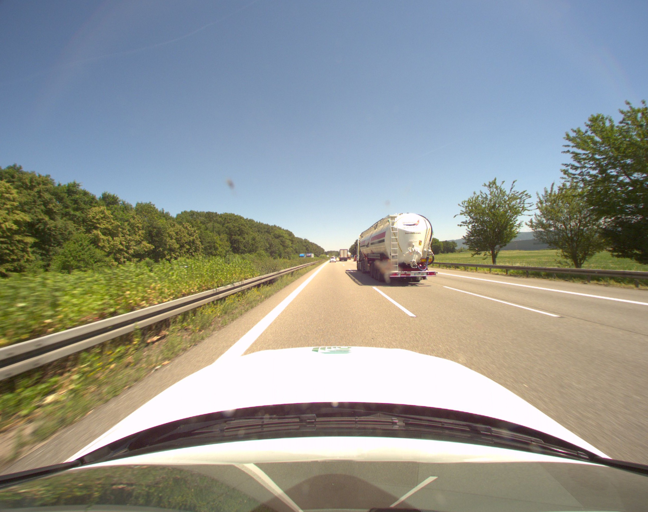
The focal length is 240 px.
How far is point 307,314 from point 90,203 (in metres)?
55.7

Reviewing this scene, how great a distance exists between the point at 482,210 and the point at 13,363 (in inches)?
1344

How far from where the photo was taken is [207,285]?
6.08m

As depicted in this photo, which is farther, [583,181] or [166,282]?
[583,181]

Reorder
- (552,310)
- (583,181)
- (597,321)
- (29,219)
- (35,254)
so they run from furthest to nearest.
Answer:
1. (35,254)
2. (29,219)
3. (583,181)
4. (552,310)
5. (597,321)

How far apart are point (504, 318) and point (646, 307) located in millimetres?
4586

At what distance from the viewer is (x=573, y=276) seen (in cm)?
1557

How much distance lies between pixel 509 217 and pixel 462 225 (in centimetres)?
712

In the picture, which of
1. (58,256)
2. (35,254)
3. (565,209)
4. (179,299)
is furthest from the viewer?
(58,256)

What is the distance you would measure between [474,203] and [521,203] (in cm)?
528

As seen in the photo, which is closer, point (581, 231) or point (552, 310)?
point (552, 310)

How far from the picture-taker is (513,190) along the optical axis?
87.1 feet

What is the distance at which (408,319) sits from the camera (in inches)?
229

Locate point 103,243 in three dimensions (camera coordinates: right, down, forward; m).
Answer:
(-36.42, -1.84, 39.29)

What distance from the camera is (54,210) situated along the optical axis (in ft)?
107

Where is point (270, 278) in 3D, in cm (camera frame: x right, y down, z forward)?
(-292, 117, 1222)

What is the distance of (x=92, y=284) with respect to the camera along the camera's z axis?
24696mm

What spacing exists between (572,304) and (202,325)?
33.3ft

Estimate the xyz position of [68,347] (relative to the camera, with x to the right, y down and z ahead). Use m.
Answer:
(-3.05, 1.08, 2.85)

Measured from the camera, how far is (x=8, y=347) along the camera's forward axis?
7.58ft

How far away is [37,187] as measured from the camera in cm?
3321

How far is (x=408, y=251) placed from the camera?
1126cm
